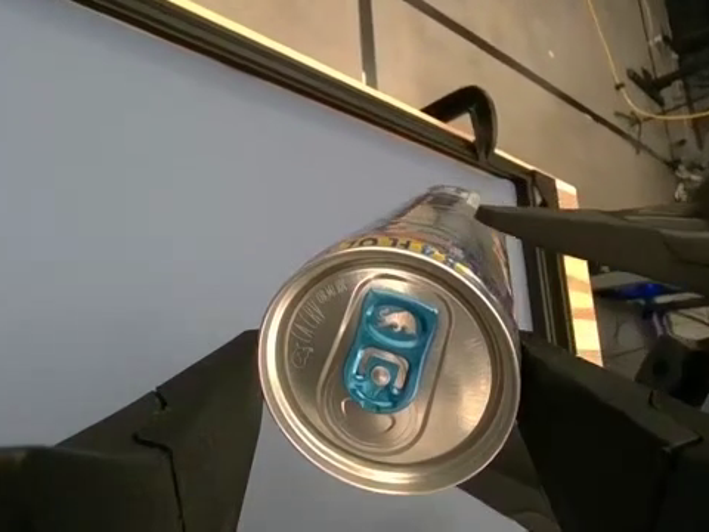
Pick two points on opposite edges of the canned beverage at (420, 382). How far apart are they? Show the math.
Physical size ≈ 5.3 cm
Edge pixels: (339, 244), (473, 473)
Size in the image = √((473 - 339)² + (473 - 244)²) = 265 px
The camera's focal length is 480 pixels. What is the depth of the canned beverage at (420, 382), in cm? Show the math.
Depth = focal length × physical size / size in the image = 480 × 5.3 / 265 = 9.6 cm
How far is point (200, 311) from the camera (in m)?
0.35
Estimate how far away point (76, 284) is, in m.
0.30
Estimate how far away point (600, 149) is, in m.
3.03
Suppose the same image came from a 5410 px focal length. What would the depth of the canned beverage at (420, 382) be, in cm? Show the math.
Depth = focal length × physical size / size in the image = 5410 × 5.3 / 265 = 108.2 cm
